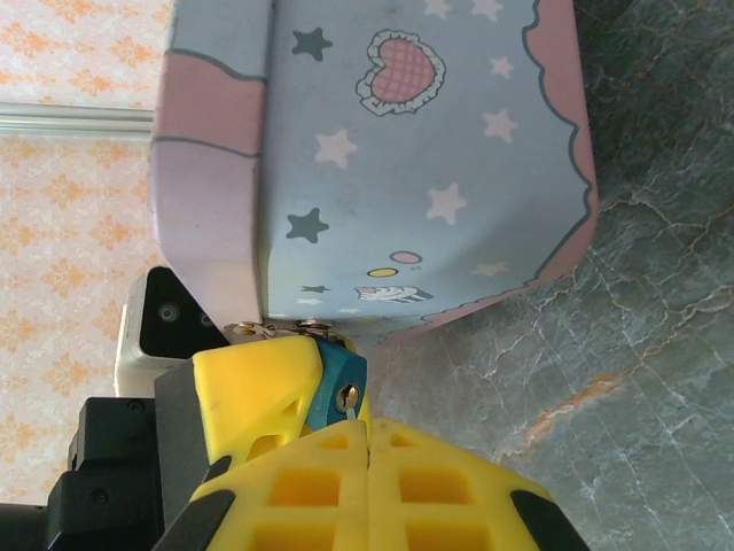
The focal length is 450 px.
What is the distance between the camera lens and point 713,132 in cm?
10.3

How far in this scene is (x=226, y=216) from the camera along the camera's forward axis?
77 mm

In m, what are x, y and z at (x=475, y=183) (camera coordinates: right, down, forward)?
(0.018, -0.016, 0.079)

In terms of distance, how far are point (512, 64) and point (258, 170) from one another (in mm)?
51

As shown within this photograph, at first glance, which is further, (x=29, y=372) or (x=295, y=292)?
(x=29, y=372)

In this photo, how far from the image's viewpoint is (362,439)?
0.080 m

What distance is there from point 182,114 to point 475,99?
0.050 meters

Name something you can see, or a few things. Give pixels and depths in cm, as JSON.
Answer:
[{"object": "brass-coloured circle", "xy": [348, 397], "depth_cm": 12.8}, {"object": "frilled pink heart", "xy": [399, 71], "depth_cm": 8.1}]

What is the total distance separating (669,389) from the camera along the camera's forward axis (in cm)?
11.8

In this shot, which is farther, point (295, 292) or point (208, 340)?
point (208, 340)

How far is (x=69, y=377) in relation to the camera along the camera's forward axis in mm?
623

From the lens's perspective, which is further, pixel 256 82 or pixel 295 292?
pixel 295 292

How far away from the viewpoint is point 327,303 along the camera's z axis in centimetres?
11.2

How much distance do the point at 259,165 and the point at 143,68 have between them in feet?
2.388

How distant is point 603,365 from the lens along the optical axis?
136 mm

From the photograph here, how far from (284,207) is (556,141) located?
50 mm

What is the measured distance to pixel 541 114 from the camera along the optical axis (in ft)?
0.270

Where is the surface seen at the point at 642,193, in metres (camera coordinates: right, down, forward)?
(0.073, -0.021, 0.120)
